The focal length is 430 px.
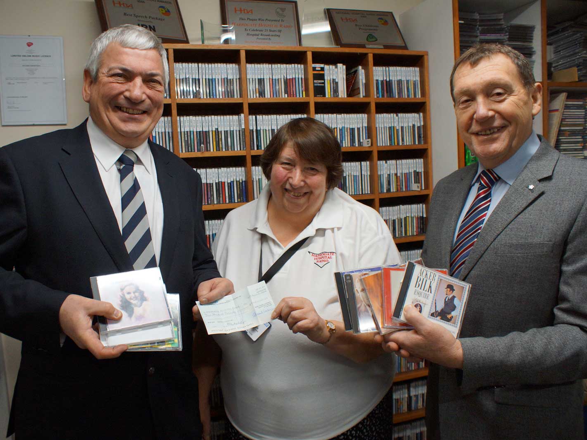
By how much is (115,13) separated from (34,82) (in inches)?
26.4

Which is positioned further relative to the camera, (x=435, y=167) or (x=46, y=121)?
(x=435, y=167)

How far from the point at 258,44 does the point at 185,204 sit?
5.84ft

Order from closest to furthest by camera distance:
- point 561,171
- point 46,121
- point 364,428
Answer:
point 561,171
point 364,428
point 46,121

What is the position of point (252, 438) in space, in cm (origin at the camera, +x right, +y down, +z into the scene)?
(-17, 87, 170)

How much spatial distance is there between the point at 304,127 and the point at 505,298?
1.00 meters

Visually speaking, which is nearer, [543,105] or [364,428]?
[364,428]

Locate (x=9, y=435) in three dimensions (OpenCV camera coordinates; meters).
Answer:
(-0.94, 0.71, 1.39)

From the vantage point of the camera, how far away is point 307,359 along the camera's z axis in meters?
1.65

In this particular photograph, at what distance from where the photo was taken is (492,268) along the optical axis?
52.6 inches

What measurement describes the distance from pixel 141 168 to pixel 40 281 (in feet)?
1.59

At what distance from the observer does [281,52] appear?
9.50ft

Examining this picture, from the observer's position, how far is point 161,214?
4.83 feet

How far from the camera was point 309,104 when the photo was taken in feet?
9.70

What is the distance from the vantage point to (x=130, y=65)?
1370 millimetres

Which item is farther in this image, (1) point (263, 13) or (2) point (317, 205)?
(1) point (263, 13)

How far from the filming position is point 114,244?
1296 millimetres

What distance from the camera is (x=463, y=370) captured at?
1257mm

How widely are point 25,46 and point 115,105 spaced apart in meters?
1.76

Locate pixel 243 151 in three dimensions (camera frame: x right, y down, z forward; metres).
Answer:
(-0.33, -0.46, 2.82)

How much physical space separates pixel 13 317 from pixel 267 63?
2442 mm

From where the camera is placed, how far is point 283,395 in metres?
1.62

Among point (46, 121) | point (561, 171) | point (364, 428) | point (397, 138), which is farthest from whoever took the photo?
point (397, 138)
